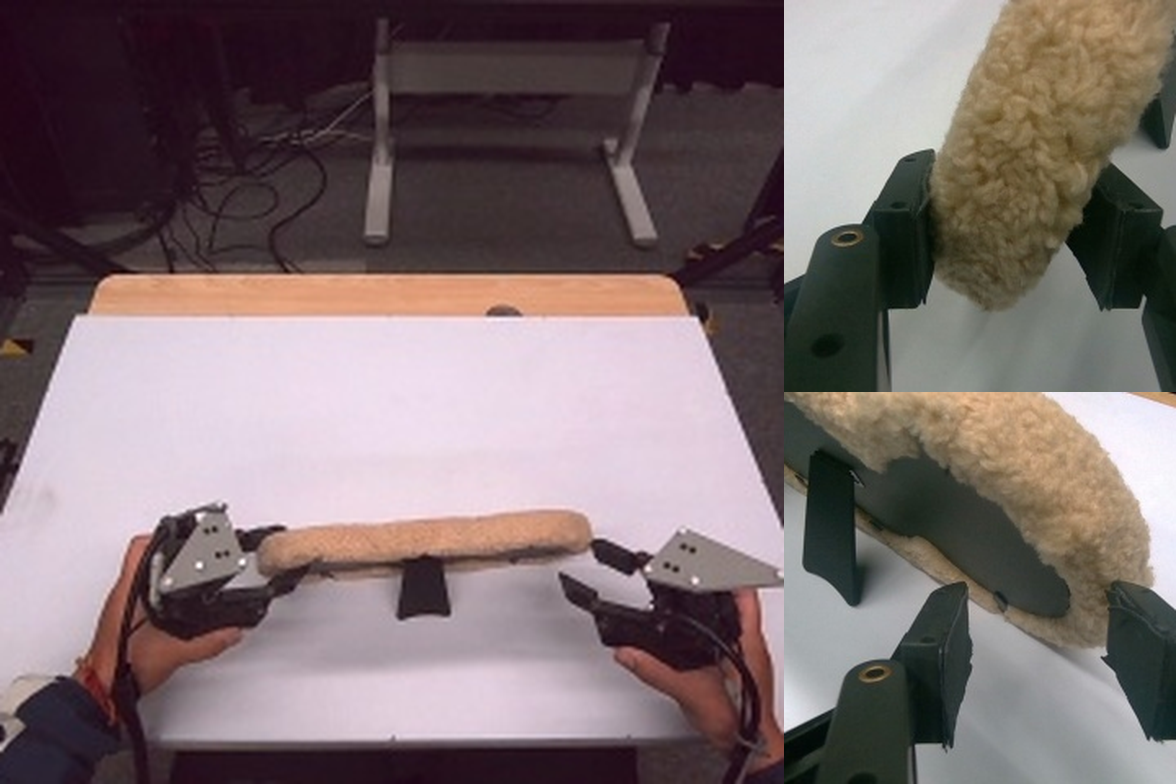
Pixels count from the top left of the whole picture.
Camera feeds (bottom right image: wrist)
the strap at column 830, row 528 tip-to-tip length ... 7.6 cm.
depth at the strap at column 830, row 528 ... 20.0 cm.
